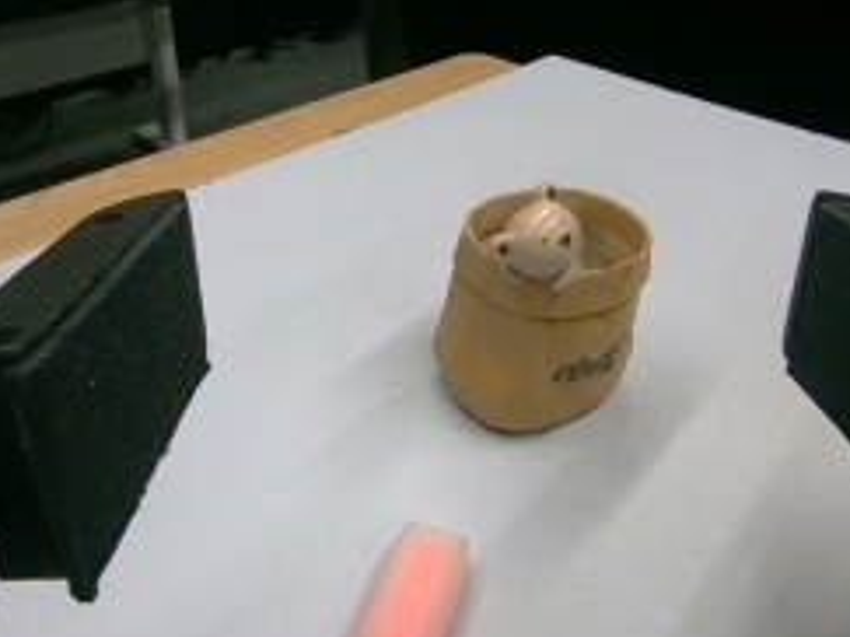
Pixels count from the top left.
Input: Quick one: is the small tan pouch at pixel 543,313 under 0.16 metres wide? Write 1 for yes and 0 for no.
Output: 1
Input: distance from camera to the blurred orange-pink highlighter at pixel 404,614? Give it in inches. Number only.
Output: 9.1
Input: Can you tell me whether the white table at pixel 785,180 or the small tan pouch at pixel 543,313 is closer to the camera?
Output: small tan pouch
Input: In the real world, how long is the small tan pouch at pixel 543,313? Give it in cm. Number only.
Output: 11.0
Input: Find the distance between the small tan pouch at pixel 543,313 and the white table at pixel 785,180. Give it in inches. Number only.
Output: 13.2
